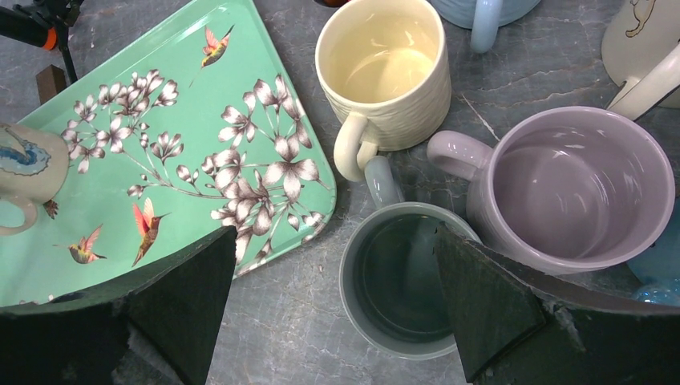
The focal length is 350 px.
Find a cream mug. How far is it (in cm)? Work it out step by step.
Position in the image: (34, 150)
Edge pixels: (34, 130), (34, 223)
Size in the image = 223 - 130 = 93 px
Actual size ~ 10.8 cm
Depth = focal length * actual size / size in the image = 350 * 10.8 / 93 = 40.6 cm
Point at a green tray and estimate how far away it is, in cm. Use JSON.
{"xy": [204, 148], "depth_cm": 36.2}
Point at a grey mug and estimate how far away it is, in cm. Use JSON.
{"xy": [390, 284], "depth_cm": 28.4}
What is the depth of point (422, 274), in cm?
28.1
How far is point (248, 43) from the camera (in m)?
0.372
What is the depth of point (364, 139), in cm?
29.4
